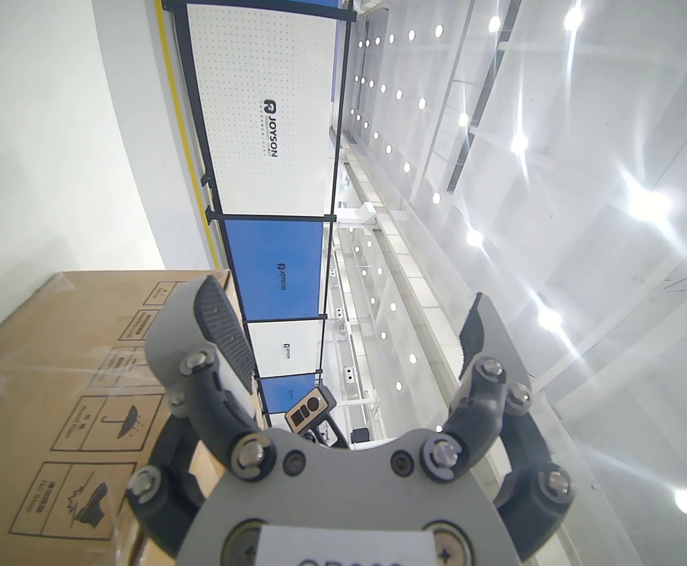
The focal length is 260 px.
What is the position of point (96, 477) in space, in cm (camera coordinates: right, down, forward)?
(-12.2, 9.4, 11.0)

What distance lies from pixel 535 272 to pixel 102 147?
811.8cm

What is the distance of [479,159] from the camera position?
8.015 metres

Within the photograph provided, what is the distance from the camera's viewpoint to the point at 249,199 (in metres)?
2.245

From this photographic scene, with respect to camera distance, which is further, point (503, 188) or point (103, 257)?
point (503, 188)

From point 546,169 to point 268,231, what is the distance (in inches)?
288.16

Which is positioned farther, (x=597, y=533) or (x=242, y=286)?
(x=597, y=533)

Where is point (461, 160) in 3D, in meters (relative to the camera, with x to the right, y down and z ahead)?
(3.779, -4.167, 8.610)

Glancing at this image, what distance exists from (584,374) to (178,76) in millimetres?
8401

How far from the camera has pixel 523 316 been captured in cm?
676.8

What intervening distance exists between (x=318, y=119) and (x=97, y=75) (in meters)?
1.929

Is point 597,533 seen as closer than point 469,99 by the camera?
Yes

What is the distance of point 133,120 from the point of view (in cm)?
117.0

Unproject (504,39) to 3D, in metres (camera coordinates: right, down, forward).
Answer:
(4.427, -7.044, 6.788)

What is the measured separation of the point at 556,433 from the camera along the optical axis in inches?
216.00

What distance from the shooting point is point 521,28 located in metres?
6.252

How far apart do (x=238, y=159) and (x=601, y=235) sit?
725.4 centimetres

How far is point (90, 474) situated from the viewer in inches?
4.38

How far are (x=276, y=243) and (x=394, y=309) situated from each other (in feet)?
25.183

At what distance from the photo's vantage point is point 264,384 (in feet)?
13.869

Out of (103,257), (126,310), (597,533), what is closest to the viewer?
(126,310)

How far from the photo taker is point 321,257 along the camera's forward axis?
275.2 cm

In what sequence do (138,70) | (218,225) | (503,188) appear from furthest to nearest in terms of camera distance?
1. (503,188)
2. (218,225)
3. (138,70)
